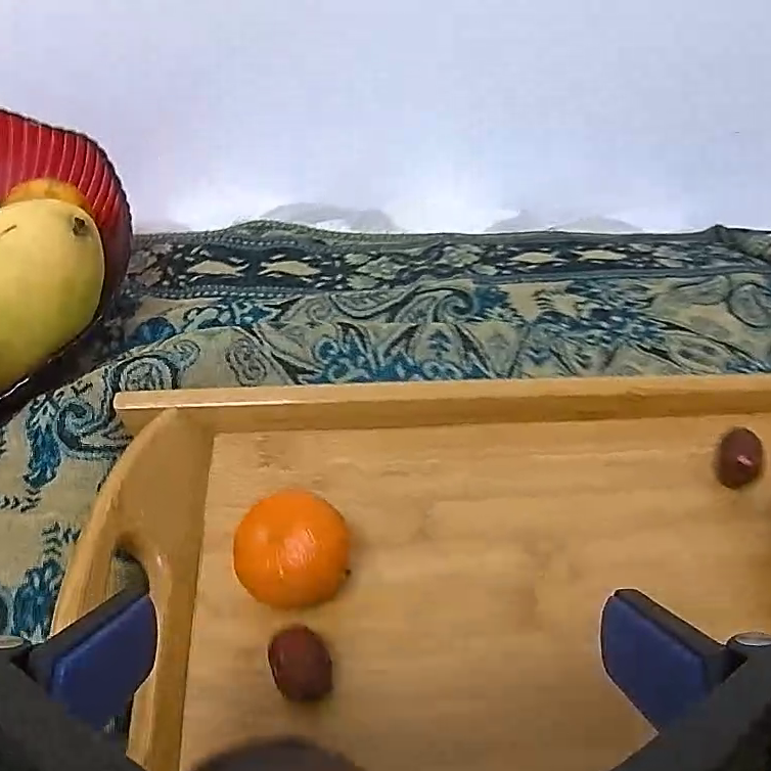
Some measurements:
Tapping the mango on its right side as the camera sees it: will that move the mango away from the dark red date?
yes
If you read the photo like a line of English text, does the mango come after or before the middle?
before
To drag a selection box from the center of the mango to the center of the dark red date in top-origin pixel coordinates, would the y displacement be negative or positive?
positive
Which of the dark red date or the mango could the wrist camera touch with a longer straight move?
the mango
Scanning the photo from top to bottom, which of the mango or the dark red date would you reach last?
the dark red date
